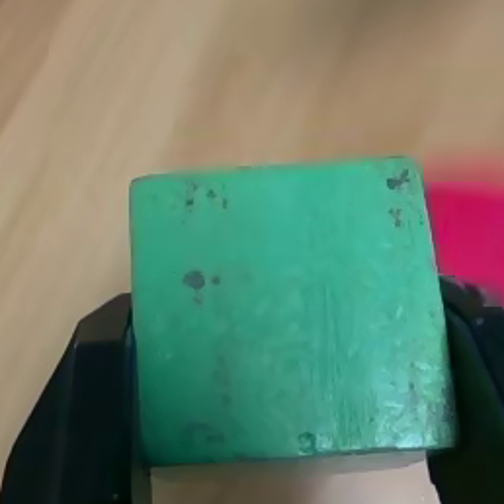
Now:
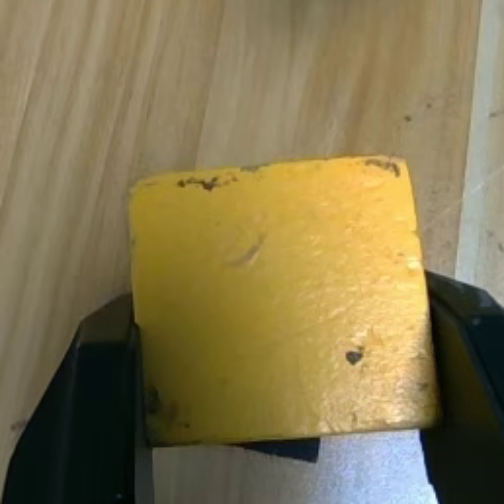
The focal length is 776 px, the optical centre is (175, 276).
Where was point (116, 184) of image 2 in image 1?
[324, 154]
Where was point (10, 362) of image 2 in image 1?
hidden
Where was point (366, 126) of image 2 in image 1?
out of view
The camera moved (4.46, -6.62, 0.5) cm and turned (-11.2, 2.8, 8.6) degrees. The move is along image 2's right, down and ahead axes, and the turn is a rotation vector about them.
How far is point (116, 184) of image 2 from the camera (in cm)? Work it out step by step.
In image 1: (324, 154)
Lens distortion: small
Without the rotation = (324, 154) rotated by (11.2, -2.8, -8.6) degrees = (260, -26)
Parallax in y = -26 - 184 = -210 px
Pixels from centre = -26 - 276 = -302 px
Depth = (focal length * move down - pixels from centre * move ahead) / parallax = (776 * (-6.62) - (-302) * 0.5) / (-210) = (-5137.12 - (-151)) / (-210) = -4986.12 / (-210) = 23.7 cm
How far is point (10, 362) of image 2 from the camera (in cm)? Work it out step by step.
In image 1: hidden, so can't triangulate
Depth by eye ≈ 22.7 cm
